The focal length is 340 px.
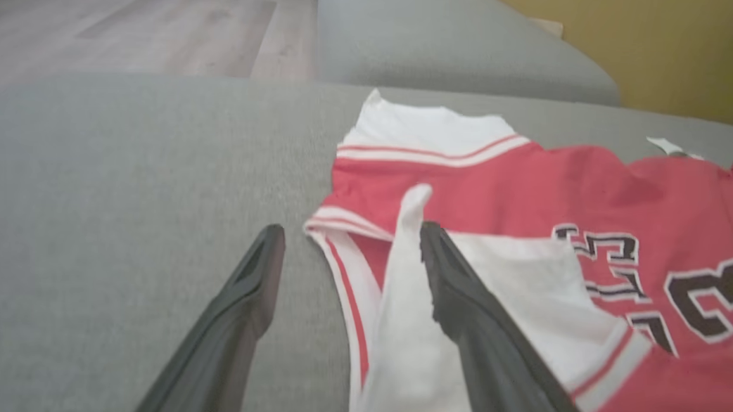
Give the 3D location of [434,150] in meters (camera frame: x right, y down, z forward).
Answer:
(0.052, -0.043, 0.267)

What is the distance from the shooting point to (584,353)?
0.497ft

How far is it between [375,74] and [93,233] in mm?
492

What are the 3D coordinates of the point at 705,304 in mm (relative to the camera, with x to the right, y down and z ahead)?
(199, 58, 202)

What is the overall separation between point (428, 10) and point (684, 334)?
2.459ft

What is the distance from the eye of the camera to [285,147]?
0.260 meters

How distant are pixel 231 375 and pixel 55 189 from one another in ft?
0.725

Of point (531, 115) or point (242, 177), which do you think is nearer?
point (242, 177)

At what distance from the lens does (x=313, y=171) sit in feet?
0.795

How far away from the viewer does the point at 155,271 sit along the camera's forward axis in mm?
168

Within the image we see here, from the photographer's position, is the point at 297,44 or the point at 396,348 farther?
the point at 297,44

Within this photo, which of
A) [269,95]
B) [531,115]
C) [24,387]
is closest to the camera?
[24,387]

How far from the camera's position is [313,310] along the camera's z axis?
0.166m

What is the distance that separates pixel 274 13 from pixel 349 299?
2089mm

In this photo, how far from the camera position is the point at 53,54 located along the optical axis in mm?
1136

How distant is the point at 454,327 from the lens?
81 mm

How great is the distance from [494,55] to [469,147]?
1.450ft

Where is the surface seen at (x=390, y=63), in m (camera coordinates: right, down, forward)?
(0.040, -0.240, 0.577)

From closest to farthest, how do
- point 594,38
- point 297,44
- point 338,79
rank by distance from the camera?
1. point 338,79
2. point 594,38
3. point 297,44

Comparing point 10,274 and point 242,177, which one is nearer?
point 10,274

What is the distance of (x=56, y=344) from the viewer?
13.7 cm

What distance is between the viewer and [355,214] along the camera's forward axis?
202 millimetres

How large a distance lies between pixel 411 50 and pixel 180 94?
0.412 meters
